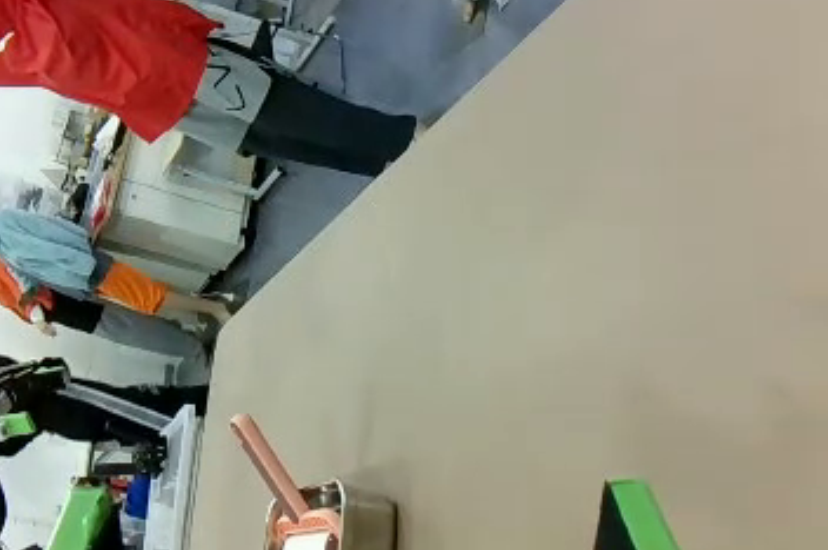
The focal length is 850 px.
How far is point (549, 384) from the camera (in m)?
0.563
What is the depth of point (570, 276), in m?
0.573
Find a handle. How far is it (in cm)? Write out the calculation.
Position in the image: (243, 426)
Edges: (238, 414), (299, 517)
Apparent span = √((299 − 238)² + (517 − 414)²) = 120 px
Actual span ≈ 10.7 cm
Depth = focal length × actual span / apparent span = 850 × 10.7 / 120 = 75.8 cm
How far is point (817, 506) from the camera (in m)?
0.347
